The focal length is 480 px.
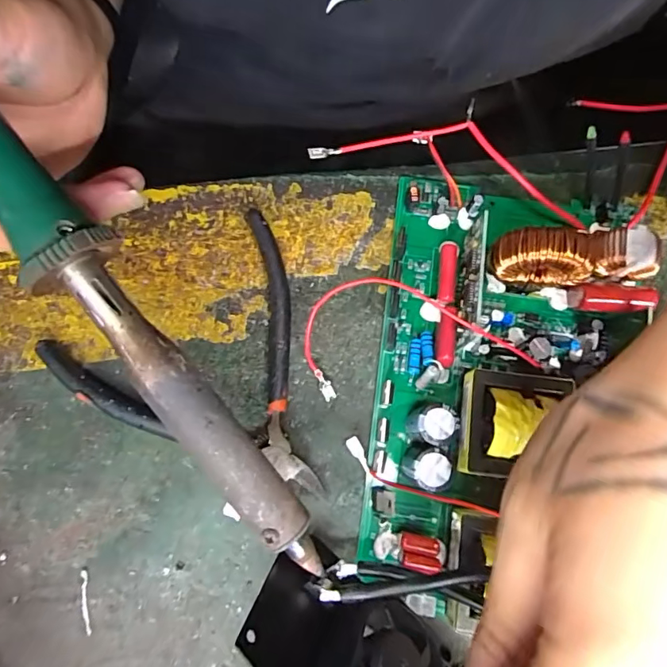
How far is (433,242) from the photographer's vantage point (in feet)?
0.82

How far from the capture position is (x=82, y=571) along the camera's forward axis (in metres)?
0.21

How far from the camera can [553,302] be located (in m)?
0.24

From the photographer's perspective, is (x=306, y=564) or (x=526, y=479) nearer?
(x=526, y=479)

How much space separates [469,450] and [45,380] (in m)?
0.20

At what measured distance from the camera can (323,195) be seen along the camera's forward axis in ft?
0.84

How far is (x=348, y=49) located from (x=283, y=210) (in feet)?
0.29

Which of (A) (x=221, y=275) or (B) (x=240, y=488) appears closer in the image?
(B) (x=240, y=488)

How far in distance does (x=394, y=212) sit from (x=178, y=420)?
0.516ft

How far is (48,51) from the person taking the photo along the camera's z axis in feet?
0.56

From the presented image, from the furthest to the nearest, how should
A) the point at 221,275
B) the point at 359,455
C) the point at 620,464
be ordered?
the point at 221,275
the point at 359,455
the point at 620,464

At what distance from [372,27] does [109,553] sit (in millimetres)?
275

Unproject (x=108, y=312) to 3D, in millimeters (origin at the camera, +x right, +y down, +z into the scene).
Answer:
(-74, -7, 159)

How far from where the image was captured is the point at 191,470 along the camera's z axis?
22.6cm

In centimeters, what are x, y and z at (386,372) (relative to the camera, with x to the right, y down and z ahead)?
(2.6, 1.9, 23.4)

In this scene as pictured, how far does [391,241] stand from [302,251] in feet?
0.15

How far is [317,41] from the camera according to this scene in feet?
0.82

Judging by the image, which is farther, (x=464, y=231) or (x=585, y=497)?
(x=464, y=231)

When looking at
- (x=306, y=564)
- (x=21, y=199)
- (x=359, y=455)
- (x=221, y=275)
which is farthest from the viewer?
(x=221, y=275)

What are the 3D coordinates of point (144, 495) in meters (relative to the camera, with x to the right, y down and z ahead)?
(-0.087, 0.075, 0.223)

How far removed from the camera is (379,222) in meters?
0.25

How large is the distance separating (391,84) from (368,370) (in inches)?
6.50

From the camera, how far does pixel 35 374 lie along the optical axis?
0.770ft
